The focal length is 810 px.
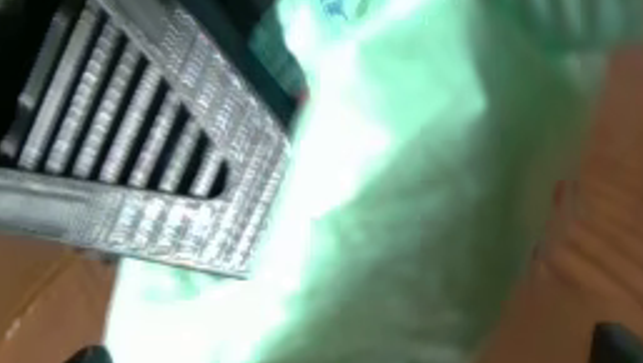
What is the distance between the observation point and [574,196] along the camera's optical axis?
20.21 inches

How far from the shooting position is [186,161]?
109 mm

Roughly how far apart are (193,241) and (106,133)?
0.021 metres

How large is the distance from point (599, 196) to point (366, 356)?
451 mm

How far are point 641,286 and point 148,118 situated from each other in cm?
39.5

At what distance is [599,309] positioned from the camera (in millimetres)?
458

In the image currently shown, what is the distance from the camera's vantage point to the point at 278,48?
0.360 feet

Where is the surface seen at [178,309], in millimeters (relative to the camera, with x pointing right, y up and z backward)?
(-19, -17, -114)

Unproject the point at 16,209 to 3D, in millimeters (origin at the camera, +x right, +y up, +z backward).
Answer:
(-44, -4, -119)

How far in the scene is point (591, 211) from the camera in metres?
0.496

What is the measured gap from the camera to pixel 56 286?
0.954m

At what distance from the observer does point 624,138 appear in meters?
0.510

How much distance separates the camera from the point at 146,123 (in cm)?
11.2

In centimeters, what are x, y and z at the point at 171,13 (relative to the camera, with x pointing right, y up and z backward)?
(-2.0, 2.2, -10.7)

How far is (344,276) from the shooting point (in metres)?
0.078
